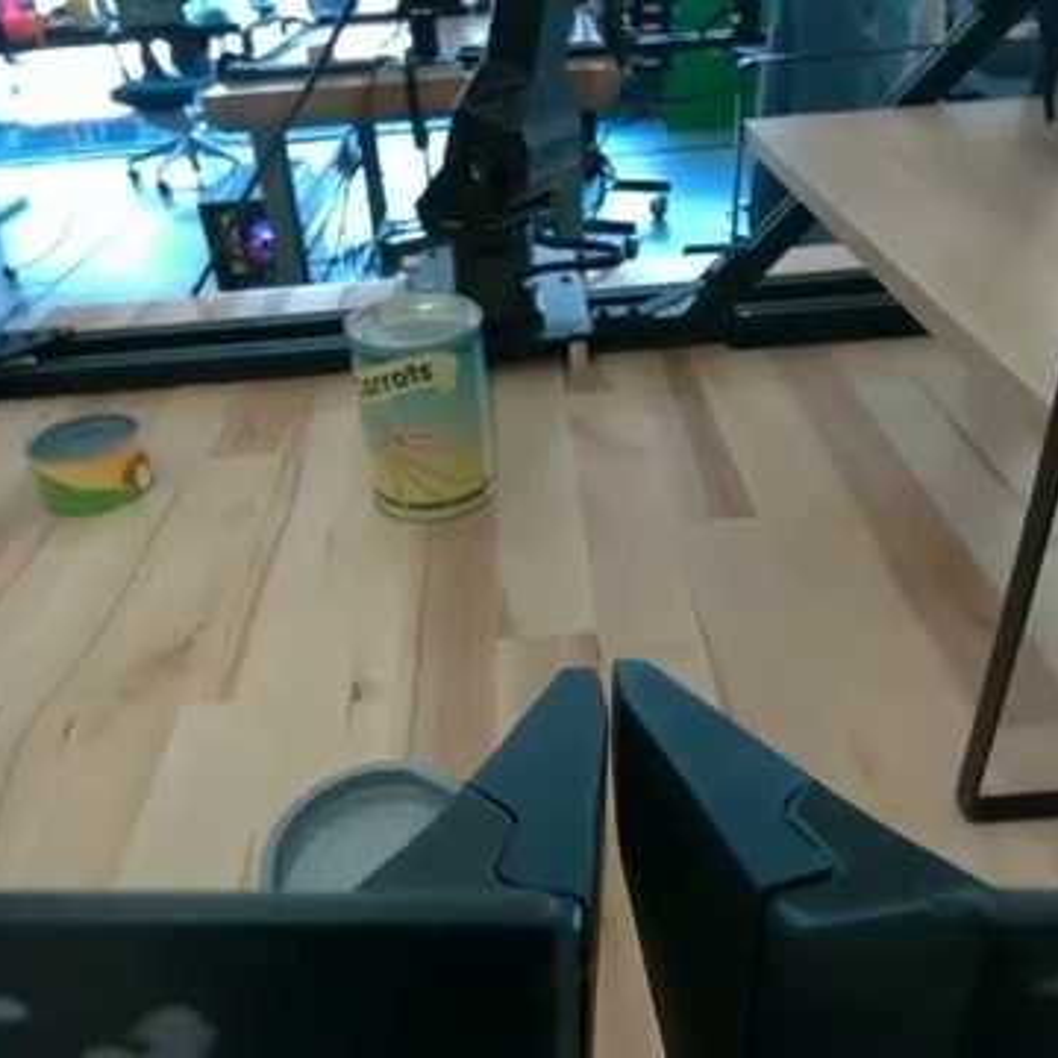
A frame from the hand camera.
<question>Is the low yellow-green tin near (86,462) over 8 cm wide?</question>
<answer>nope</answer>
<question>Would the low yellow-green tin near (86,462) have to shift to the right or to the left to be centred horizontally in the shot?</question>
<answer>right</answer>
